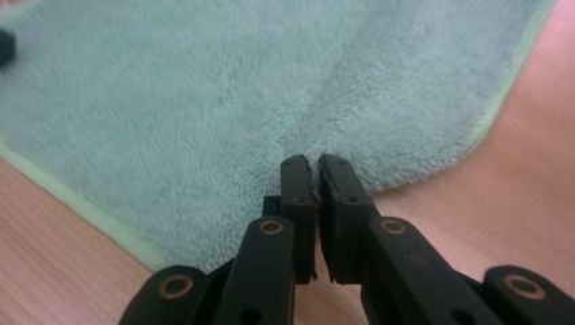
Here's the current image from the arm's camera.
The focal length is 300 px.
Is pixel <92, 22> farther from the camera than pixel <243, 205>, or is it the other way around? Answer in a sentence.
That would be pixel <92, 22>.
Is pixel <486, 52> farther from the camera than pixel <86, 175>, or is it the other way around? Answer in a sentence.
That would be pixel <486, 52>.
Is pixel <29, 127> farther from the camera than pixel <270, 150>, or is it the other way around? Answer in a sentence.
That would be pixel <29, 127>.
